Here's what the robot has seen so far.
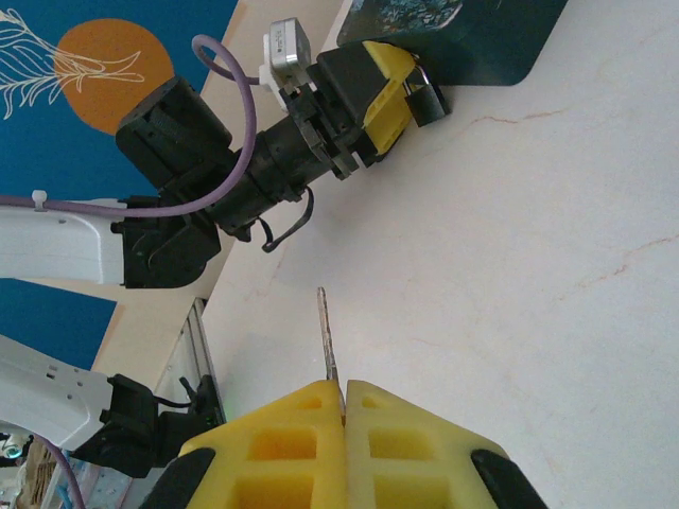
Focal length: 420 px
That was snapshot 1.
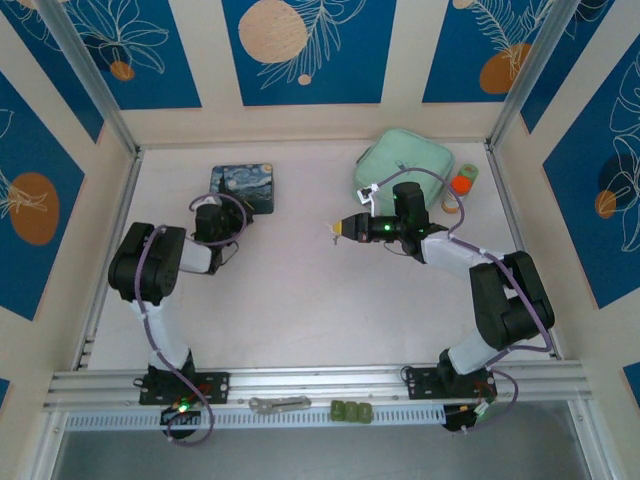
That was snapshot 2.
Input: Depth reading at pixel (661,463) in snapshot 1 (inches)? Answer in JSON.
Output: {"answer_in": 6.4}
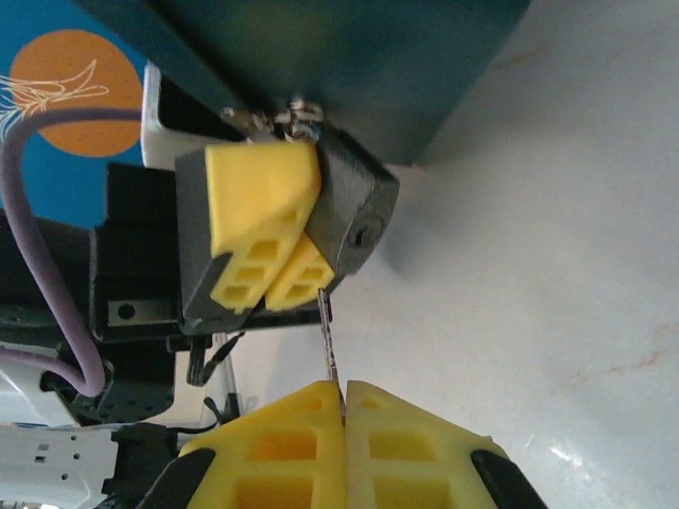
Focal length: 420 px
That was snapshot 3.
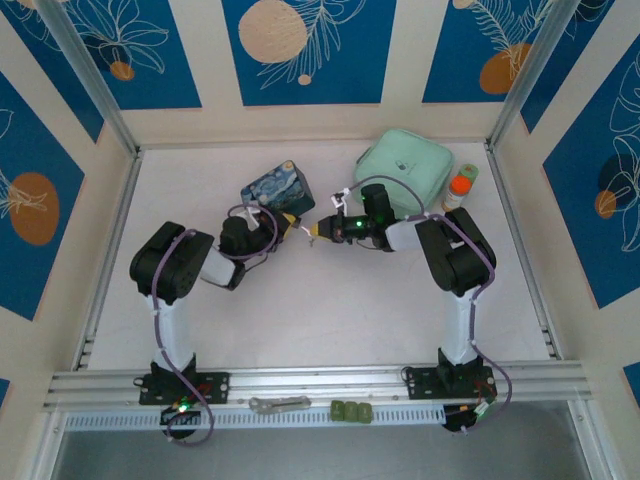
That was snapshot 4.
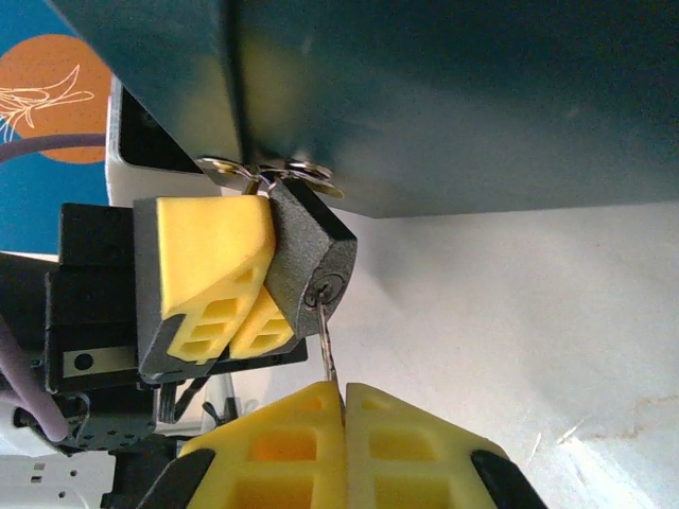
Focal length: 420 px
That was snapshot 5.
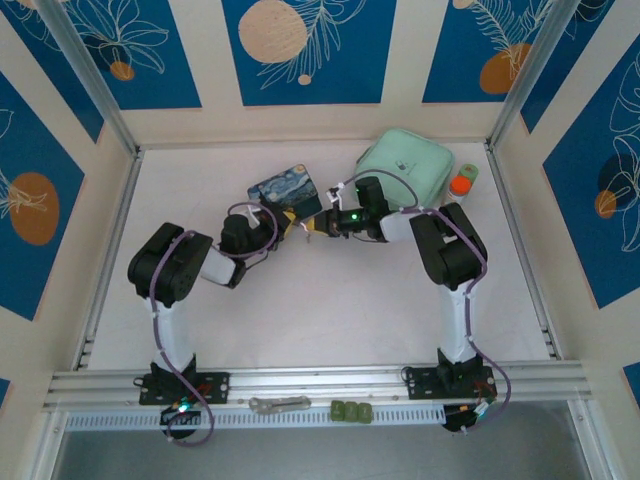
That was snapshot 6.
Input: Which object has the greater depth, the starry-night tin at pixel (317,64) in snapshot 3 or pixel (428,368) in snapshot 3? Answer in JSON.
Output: {"answer": "pixel (428,368) in snapshot 3"}
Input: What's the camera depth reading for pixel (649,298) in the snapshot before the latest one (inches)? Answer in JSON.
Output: {"answer_in": 3.9}
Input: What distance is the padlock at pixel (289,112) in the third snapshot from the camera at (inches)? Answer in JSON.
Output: {"answer_in": 4.9}
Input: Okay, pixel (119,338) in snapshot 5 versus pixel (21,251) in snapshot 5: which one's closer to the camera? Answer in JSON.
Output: {"answer": "pixel (119,338) in snapshot 5"}
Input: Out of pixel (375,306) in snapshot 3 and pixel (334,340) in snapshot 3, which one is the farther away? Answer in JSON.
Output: {"answer": "pixel (334,340) in snapshot 3"}
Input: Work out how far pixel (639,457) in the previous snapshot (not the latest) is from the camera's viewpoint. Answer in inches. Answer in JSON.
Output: {"answer_in": 3.8}
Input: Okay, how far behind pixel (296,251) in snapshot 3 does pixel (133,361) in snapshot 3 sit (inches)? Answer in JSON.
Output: {"answer_in": 4.0}
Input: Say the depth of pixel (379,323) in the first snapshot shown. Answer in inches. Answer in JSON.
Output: {"answer_in": 12.9}
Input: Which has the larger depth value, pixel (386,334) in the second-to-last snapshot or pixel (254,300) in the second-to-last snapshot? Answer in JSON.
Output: {"answer": "pixel (386,334) in the second-to-last snapshot"}
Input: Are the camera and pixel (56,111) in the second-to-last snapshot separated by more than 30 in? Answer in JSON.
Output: {"answer": false}
